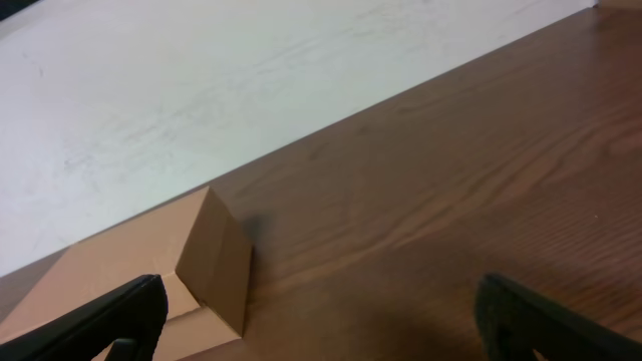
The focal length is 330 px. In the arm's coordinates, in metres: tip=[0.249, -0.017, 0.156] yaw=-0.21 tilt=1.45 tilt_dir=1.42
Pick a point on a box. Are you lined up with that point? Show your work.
Box: pixel (182, 242)
Spot straight below the gripper: below the image
Offset right in the image ≈ -0.160 m
Offset up in the image ≈ 0.151 m
Image right, in the arm's axes = (cos(yaw), sin(yaw)) = (cos(-0.21), sin(-0.21)) = (0.978, -0.208)
Image up, in the arm's axes = (-sin(yaw), cos(yaw)) = (0.208, 0.978)
Move = offset right × image right + offset up × image up = -0.160 × (0.978, -0.208) + 0.151 × (0.208, 0.978) = (-0.125, 0.181) m
Goal = tip + move = (0.249, -0.017) + (-0.125, 0.181) = (0.124, 0.164) m
Length of the move = √((-0.125)² + 0.181²) = 0.220 m
Lined up (within 0.02 m)? 0.220 ≥ 0.02, so no
